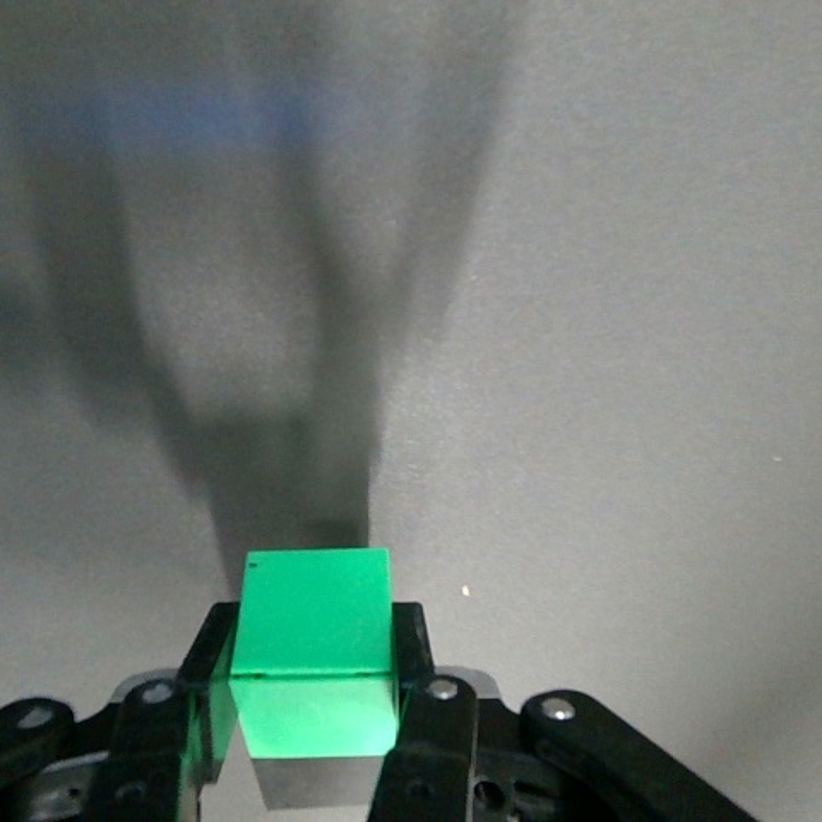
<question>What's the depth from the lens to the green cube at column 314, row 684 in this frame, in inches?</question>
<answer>5.3in</answer>
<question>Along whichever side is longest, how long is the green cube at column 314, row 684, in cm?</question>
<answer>4.6cm</answer>
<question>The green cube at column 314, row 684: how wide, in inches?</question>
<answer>1.3in</answer>
